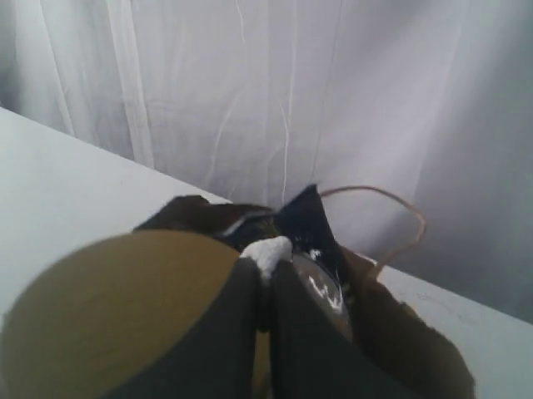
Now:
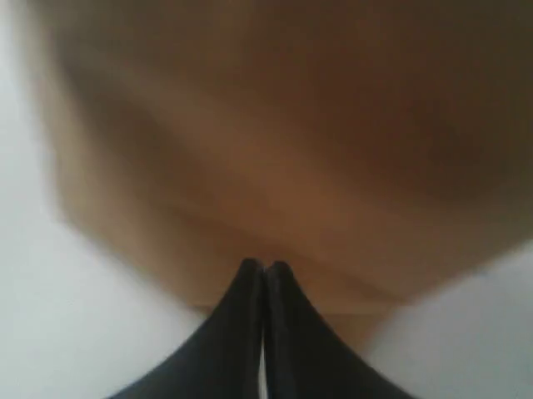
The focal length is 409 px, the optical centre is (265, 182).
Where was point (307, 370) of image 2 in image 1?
on the gripper
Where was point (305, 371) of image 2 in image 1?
on the gripper
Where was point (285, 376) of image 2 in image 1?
on the gripper
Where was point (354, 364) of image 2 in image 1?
on the gripper
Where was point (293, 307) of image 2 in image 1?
on the gripper
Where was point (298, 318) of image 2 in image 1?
on the gripper
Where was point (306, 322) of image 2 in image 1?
on the gripper
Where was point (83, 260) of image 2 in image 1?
out of view
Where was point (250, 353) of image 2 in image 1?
on the gripper
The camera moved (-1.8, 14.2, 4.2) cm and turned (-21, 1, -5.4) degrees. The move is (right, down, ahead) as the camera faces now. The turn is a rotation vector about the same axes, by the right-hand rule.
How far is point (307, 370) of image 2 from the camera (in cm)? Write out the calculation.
Same point in image 1: it moves with the camera, so can't triangulate
Depth by eye: about 6.7 cm
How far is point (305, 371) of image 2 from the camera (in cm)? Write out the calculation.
Same point in image 1: it moves with the camera, so can't triangulate
Depth by eye: about 6.7 cm
